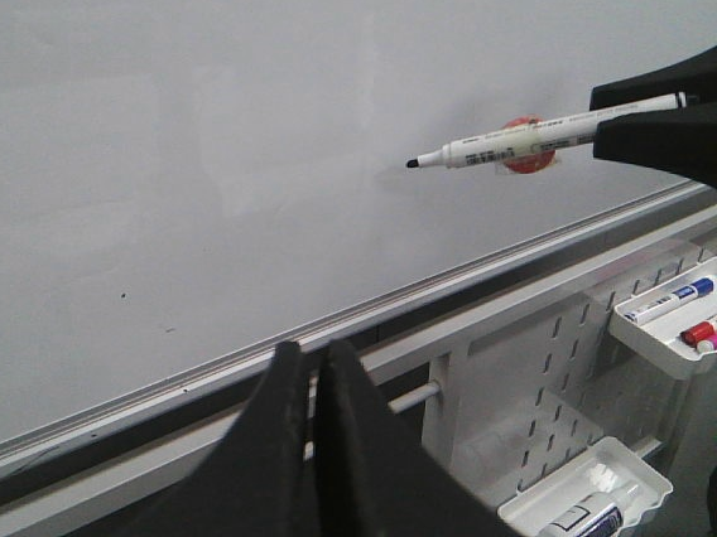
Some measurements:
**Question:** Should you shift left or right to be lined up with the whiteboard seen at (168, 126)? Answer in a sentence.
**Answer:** Aligning the TCP with the whiteboard requires a shift to the left.

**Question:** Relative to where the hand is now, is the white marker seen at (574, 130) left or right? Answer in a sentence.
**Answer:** With respect to the fingers, the white marker seen at (574, 130) is located on the right.

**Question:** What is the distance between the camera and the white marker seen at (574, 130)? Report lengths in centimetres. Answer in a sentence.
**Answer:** The white marker seen at (574, 130) sits 28.8 cm from the camera.

